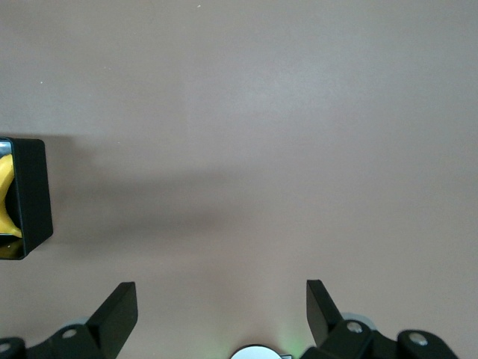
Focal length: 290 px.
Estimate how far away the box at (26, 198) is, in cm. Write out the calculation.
Physical size: about 23.3 cm
Edge pixels: (26, 138), (26, 256)
Size in pixels = 256 - 138 = 118 px
Distance from the camera = focal length * physical size / size in pixels = 290 * 23.3 / 118 = 57.3 cm
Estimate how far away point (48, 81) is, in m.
0.598
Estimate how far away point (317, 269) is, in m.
0.676
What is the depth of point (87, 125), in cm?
61.5
